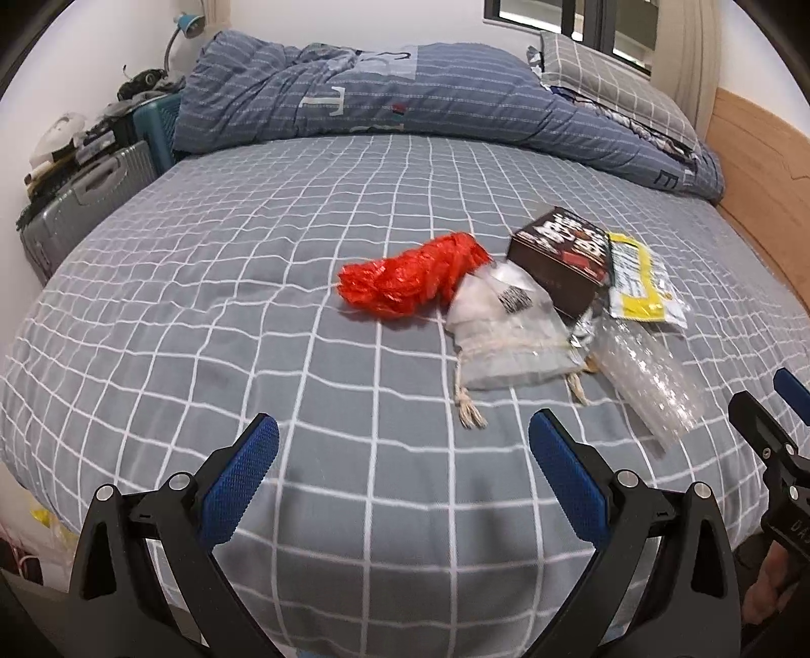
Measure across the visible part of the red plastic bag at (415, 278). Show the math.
Actual size ~ 4.2 cm
Edges: (406, 250), (423, 304)
Apparent size = sqrt((423 - 406)**2 + (304 - 250)**2) = 57 px
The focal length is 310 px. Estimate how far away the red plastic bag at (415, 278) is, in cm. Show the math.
Distance from the camera = focal length * actual size / apparent size = 310 * 4.2 / 57 = 22.8 cm
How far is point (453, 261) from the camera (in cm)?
23.0
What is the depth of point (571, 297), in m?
0.235
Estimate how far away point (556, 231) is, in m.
0.268
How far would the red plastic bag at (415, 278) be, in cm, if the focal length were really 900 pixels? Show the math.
Distance from the camera = focal length * actual size / apparent size = 900 * 4.2 / 57 = 66.3 cm
